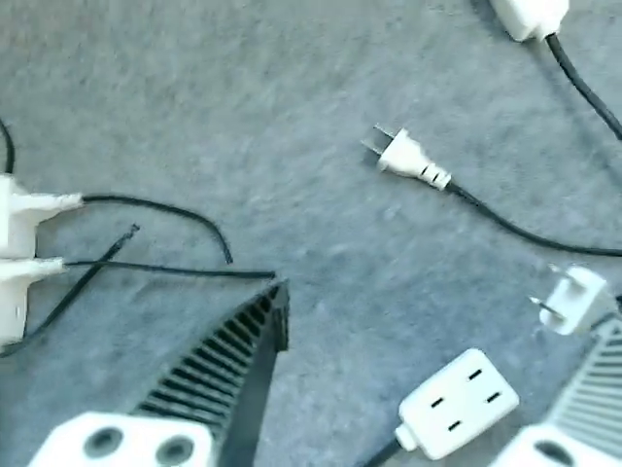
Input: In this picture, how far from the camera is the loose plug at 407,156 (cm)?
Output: 28.1
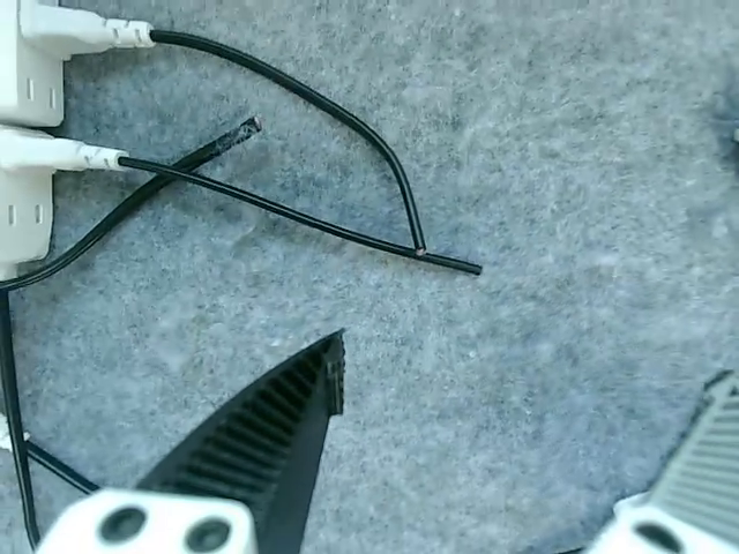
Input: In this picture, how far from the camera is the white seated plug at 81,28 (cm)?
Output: 17.6
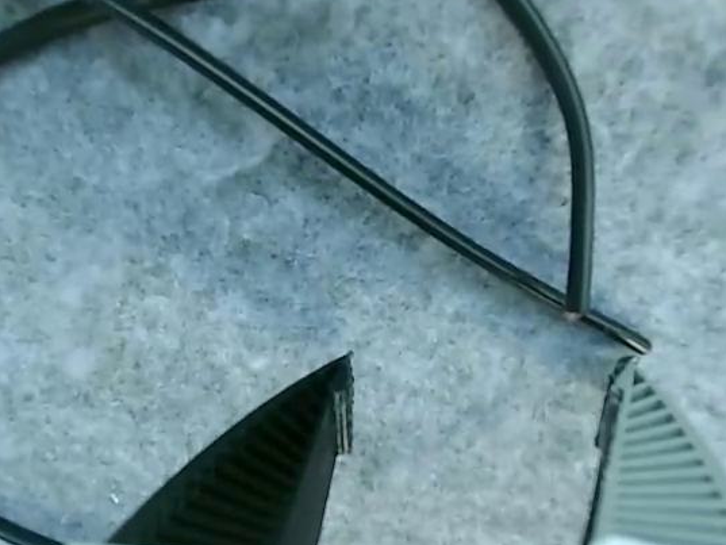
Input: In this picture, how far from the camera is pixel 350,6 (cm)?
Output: 13.4
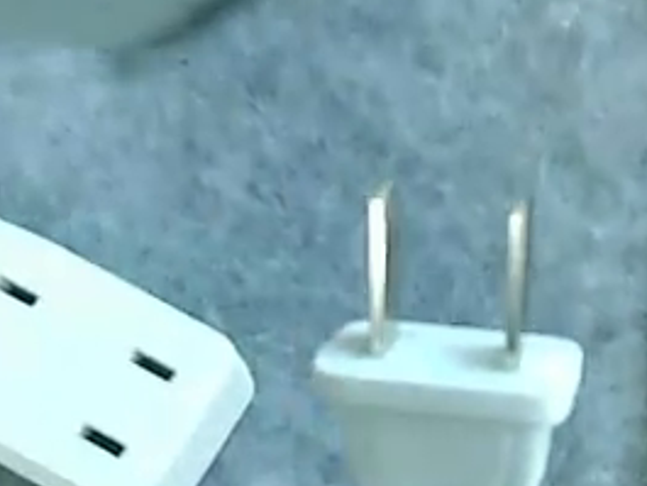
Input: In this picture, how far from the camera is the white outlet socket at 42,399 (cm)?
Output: 15.6
